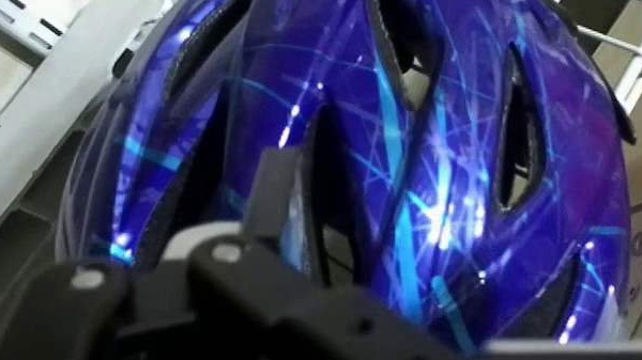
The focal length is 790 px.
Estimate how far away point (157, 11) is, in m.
0.43
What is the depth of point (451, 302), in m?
0.21
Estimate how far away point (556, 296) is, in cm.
23.3
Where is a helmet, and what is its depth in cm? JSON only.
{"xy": [360, 48], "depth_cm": 24.1}
